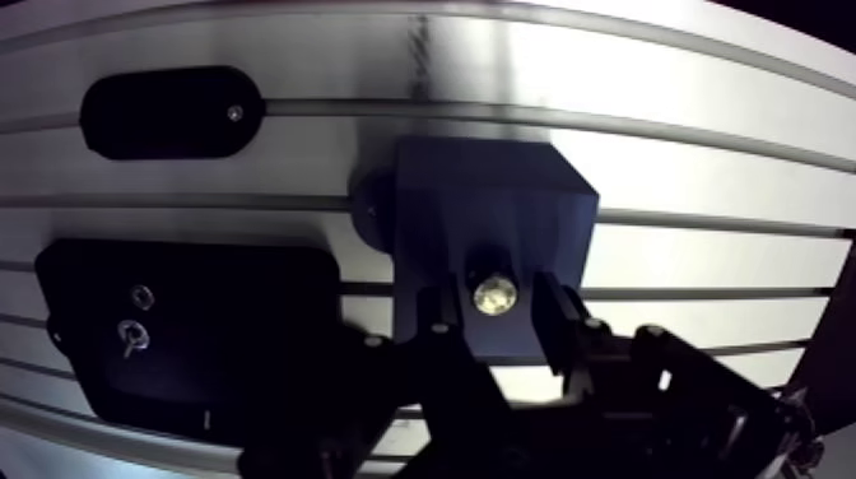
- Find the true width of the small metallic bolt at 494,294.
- 0.6 in.
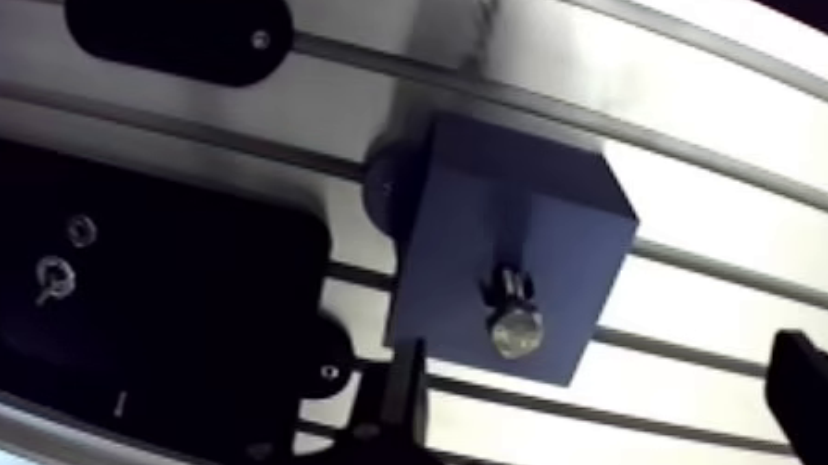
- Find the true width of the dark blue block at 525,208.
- 2.9 in.
